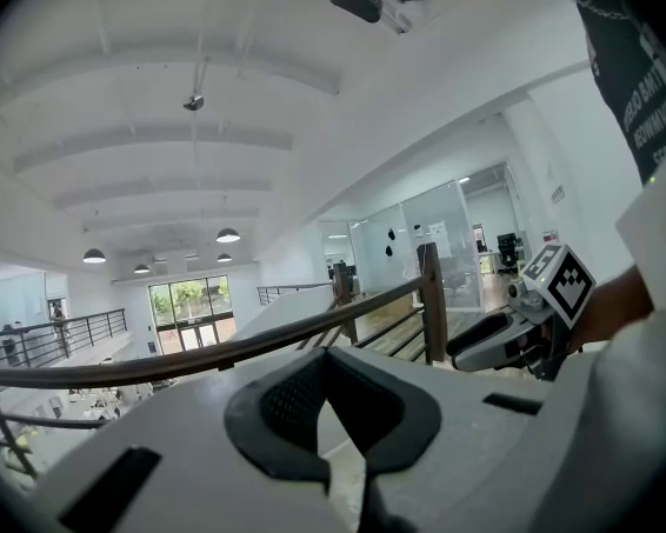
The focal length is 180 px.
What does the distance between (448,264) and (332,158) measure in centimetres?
292.3

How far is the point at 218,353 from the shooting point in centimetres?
51.2

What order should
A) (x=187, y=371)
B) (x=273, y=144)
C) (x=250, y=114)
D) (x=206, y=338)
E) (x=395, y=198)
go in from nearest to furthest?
(x=187, y=371) → (x=250, y=114) → (x=273, y=144) → (x=395, y=198) → (x=206, y=338)

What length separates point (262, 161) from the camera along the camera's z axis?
11.343ft

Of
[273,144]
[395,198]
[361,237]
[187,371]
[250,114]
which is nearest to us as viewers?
[187,371]

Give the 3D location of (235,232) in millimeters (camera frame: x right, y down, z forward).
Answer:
(-2209, -775, 3670)

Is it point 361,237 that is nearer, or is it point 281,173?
point 281,173

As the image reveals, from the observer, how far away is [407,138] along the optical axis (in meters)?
1.472

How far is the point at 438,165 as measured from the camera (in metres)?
2.393

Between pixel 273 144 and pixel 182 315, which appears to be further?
pixel 182 315

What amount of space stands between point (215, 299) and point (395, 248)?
6374 millimetres

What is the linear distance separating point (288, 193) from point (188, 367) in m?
3.784

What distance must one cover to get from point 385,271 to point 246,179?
4315 millimetres

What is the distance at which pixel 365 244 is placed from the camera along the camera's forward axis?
4.861m

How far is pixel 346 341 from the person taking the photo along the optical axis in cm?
274.0

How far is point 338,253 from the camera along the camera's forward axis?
15.335 ft

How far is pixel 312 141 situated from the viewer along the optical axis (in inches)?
105.07

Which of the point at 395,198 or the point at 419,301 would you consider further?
the point at 395,198

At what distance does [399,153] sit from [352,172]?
698 millimetres

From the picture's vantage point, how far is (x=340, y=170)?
229.4 cm

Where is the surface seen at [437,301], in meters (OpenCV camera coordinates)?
(1.000, 0.342, 1.575)

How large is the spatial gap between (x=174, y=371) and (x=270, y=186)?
15.857ft

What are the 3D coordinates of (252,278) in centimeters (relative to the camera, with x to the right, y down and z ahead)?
(-310.7, 47.1, 645.7)
